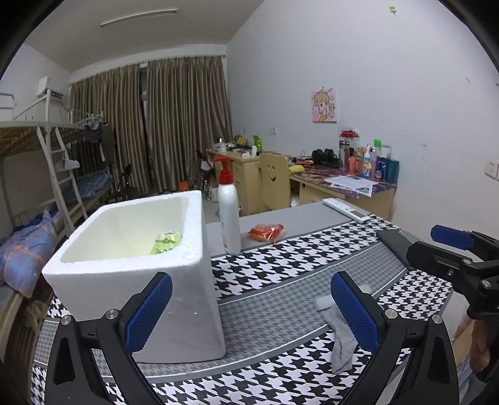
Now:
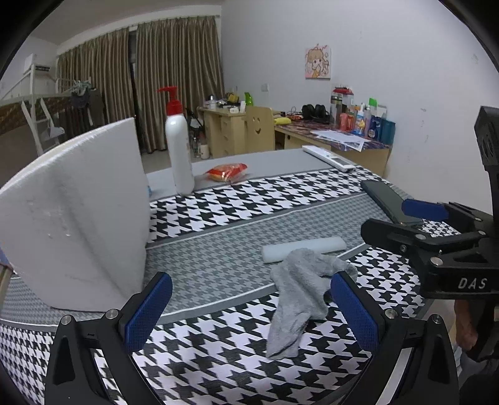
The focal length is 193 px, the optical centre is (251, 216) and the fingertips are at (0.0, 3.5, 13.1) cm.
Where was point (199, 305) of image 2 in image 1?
[277, 346]
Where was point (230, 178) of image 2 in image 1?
[272, 239]
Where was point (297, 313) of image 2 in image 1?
[350, 341]
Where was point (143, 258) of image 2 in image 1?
[218, 314]
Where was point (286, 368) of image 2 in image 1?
[345, 378]
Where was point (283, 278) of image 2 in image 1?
[334, 320]
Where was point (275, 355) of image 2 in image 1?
[338, 371]
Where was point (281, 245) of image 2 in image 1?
[327, 296]
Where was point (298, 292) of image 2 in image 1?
[346, 328]
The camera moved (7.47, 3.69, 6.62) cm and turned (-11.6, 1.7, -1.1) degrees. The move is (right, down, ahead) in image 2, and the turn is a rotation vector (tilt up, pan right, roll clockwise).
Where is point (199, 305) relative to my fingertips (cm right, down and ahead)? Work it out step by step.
Match in image 1: (277, 346)
Lens distortion: too large to triangulate
Depth ≈ 17.0 cm
Right of the camera ≈ -5.0 cm
Down from the camera ≈ 8.7 cm
From the fingertips = (right, down, depth) - fingertips = (-5.0, 8.7, 17.0) - (0.0, 3.5, 13.1) = (-5.0, 5.2, 3.9) cm
Is that point where the fingertips would close? no
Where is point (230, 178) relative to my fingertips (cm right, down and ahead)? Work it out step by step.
Match in image 1: (272, 239)
Lens distortion: small
Without the rotation = (272, 239) rotated by (11.6, -1.7, 1.1) degrees = (266, 200)
Parallax in x = 266 - 230 = 36 px
Pixels from centre = 266 - 251 = 15 px
Depth = (focal length * move right - pixels from centre * move ahead) / parallax = (193 * 7.47 - 15 * 6.62) / 36 = (1441.71 - 99.3) / 36 = 1342.41 / 36 = 37.3 cm
Right of the camera ≈ -4.1 cm
Down from the camera ≈ -7.5 cm
From the fingertips = (right, down, depth) - fingertips = (-4.1, -7.5, 37.3) - (0.0, 3.5, 13.1) = (-4.1, -11.0, 24.2) cm
Is that point where the fingertips would close? no
